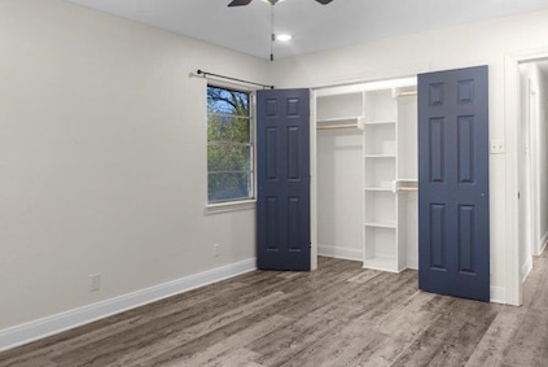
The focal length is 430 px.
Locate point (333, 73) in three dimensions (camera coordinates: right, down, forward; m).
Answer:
(0.70, -1.30, 5.02)

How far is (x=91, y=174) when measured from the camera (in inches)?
143

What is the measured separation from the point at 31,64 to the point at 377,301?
11.8 feet

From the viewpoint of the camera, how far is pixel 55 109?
338 centimetres

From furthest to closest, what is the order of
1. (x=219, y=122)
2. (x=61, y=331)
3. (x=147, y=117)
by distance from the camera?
(x=219, y=122) → (x=147, y=117) → (x=61, y=331)

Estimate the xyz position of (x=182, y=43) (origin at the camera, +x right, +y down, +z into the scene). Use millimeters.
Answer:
(-957, -1456, 4381)

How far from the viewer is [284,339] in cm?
327

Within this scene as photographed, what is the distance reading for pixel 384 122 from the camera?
520 cm

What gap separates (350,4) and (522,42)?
64.1 inches

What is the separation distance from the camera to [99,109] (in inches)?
144

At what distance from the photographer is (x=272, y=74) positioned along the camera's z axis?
5.57 metres

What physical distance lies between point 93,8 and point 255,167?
2560 mm

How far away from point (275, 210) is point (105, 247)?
214cm

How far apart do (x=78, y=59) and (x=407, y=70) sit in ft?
10.4

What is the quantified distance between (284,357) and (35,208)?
2.17 m

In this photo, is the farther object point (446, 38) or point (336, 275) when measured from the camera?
point (336, 275)

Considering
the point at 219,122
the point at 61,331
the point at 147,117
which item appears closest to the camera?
the point at 61,331

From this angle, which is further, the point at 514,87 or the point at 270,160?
the point at 270,160

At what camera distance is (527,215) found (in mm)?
5365

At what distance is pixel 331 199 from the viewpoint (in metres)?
5.92

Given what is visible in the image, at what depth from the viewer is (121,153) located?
3.85m

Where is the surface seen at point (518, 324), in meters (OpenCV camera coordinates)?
(1.96, 1.13, 3.55)
